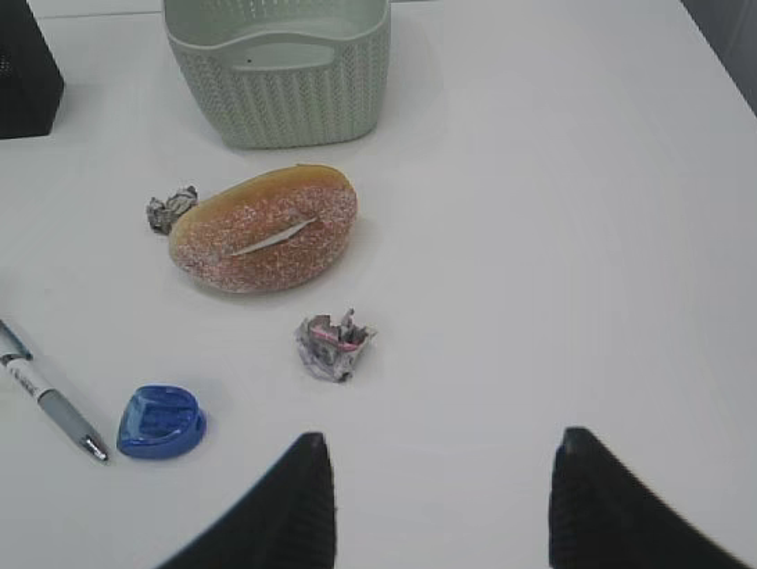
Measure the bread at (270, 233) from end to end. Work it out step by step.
Actual size ≈ 11.0 cm
Edge pixels: (185, 270), (355, 197)
Size in pixels = √((355 - 185)² + (270 - 197)²) = 185 px
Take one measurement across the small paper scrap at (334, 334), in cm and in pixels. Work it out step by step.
Actual size ≈ 4.2 cm
Edge pixels: (312, 373), (349, 309)
Size in pixels = √((349 - 312)² + (373 - 309)²) = 74 px
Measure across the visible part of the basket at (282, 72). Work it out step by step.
Actual size ≈ 13.5 cm
Edge pixels: (183, 74), (386, 74)
Size in pixels = 386 - 183 = 203 px
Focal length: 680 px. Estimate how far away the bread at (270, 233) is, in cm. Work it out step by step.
Depth = focal length · actual size / size in pixels = 680 · 11.0 / 185 = 40.4 cm
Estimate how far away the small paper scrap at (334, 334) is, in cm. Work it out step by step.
Depth = focal length · actual size / size in pixels = 680 · 4.2 / 74 = 38.6 cm
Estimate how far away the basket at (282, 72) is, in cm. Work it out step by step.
Depth = focal length · actual size / size in pixels = 680 · 13.5 / 203 = 45.2 cm
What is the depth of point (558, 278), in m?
0.438
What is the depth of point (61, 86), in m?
0.555
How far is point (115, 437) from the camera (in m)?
0.365
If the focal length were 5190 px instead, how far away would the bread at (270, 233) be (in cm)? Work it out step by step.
Depth = focal length · actual size / size in pixels = 5190 · 11.0 / 185 = 308.6 cm
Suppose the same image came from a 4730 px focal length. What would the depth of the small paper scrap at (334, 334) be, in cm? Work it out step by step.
Depth = focal length · actual size / size in pixels = 4730 · 4.2 / 74 = 268.5 cm
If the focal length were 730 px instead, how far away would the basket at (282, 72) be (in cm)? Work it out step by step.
Depth = focal length · actual size / size in pixels = 730 · 13.5 / 203 = 48.5 cm
